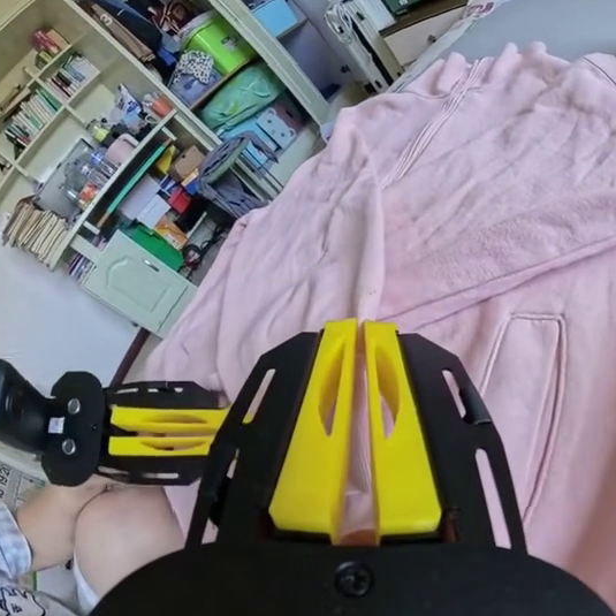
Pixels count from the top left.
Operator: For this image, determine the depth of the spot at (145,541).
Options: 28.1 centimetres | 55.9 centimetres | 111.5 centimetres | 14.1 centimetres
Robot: 28.1 centimetres
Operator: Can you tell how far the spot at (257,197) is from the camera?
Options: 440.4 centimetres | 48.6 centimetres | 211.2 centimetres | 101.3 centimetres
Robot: 211.2 centimetres
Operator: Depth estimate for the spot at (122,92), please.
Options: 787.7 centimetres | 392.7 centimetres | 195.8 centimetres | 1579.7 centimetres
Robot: 195.8 centimetres
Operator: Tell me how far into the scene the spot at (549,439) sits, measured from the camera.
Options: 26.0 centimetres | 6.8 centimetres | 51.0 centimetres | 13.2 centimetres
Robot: 13.2 centimetres
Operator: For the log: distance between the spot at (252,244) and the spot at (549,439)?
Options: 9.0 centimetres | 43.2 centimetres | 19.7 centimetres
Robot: 43.2 centimetres
